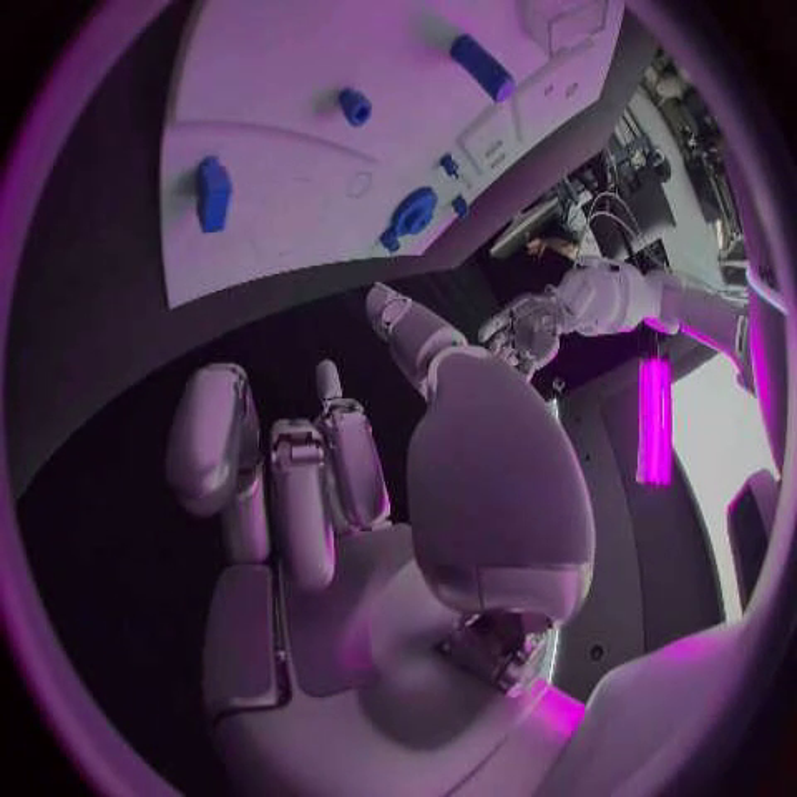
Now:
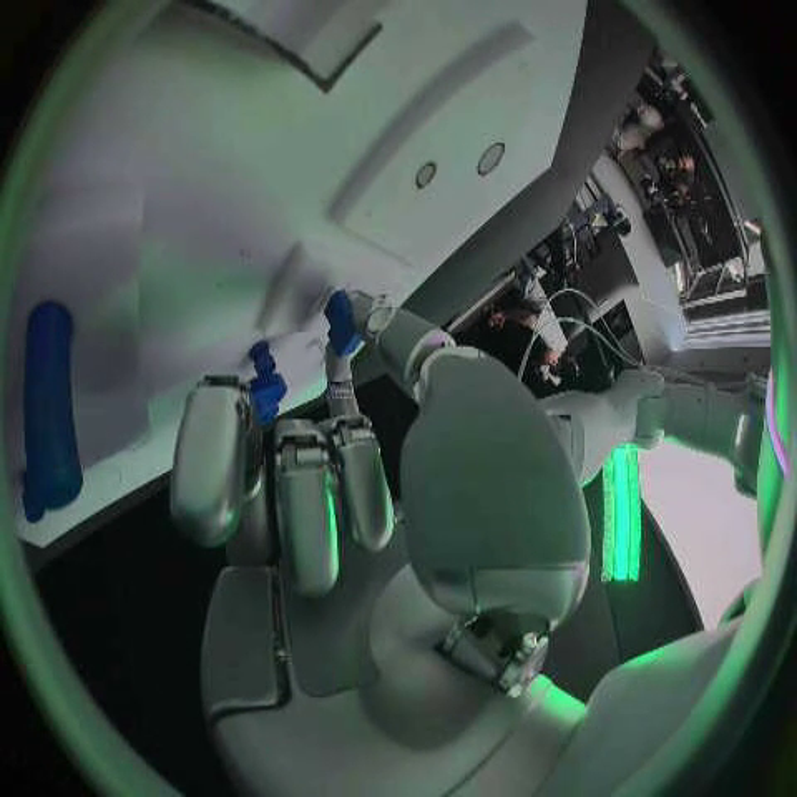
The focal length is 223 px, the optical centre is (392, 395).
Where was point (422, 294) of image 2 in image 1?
[510, 175]
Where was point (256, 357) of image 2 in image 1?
[448, 161]
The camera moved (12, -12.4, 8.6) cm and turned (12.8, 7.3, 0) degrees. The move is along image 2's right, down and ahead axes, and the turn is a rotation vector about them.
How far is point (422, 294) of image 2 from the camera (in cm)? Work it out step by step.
Match in image 1: (510, 175)
Lens distortion: too large to triangulate
Depth ≈ 27.1 cm
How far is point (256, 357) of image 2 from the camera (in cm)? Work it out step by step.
Match in image 1: (448, 161)
Lens distortion: too large to triangulate
Depth ≈ 12.9 cm
